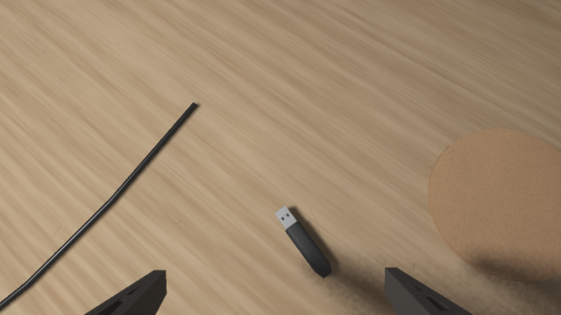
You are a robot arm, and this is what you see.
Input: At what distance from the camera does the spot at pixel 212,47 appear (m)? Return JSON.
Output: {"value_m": 0.254}
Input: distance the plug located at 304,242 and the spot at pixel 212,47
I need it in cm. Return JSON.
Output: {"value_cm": 15.6}
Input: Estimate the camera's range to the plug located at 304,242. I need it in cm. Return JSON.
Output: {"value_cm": 19.6}
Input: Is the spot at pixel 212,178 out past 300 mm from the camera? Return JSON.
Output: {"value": false}
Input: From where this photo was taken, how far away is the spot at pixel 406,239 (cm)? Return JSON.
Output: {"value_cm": 20.4}
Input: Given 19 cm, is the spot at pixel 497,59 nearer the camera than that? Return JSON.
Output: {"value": false}
